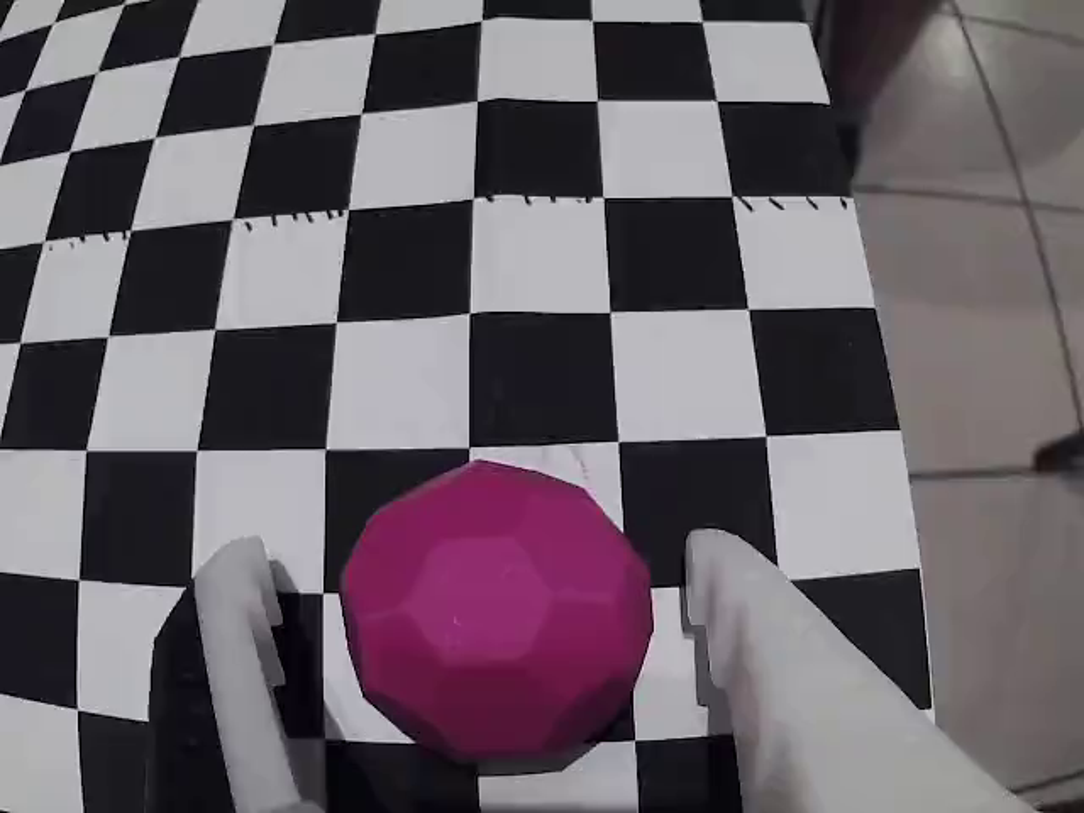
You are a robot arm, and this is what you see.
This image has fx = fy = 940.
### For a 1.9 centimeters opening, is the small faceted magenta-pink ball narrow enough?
Nope.

